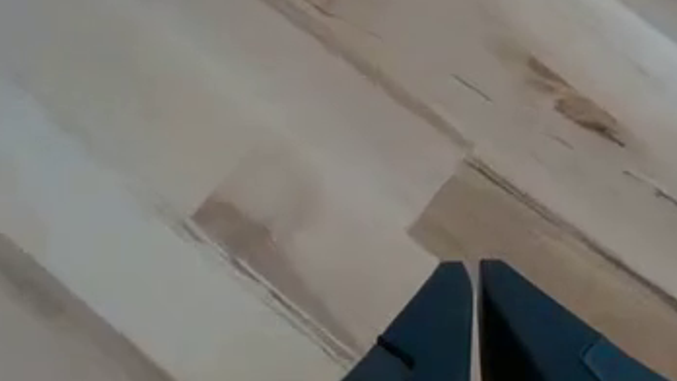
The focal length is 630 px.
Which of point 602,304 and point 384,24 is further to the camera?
point 384,24

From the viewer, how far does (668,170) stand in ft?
0.765

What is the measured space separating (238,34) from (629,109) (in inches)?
6.15

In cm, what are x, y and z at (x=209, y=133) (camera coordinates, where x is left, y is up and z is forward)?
(4.7, 2.1, 24.0)

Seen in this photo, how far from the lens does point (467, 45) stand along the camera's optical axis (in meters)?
0.246

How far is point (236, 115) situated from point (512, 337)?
0.182 m

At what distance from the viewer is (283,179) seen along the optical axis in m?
0.235

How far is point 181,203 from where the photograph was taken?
0.234m

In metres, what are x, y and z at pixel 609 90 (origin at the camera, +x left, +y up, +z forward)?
(-0.108, 0.040, 0.241)

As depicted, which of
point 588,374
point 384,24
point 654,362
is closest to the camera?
point 588,374

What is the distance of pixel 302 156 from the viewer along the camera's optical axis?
23.7 cm

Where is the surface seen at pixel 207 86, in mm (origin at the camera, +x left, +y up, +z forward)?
(48, 39, 244)

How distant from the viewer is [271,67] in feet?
0.805

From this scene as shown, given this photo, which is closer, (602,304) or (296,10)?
(602,304)

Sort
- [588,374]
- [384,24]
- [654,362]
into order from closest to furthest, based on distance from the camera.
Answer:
[588,374], [654,362], [384,24]

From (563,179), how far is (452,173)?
0.043 metres

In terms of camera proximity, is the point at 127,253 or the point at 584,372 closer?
the point at 584,372

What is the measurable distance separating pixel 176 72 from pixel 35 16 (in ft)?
0.188

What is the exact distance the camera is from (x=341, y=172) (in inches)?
9.28

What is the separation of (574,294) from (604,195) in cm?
4.0

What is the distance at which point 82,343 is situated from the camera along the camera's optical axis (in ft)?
0.734

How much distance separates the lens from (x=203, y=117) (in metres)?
0.241
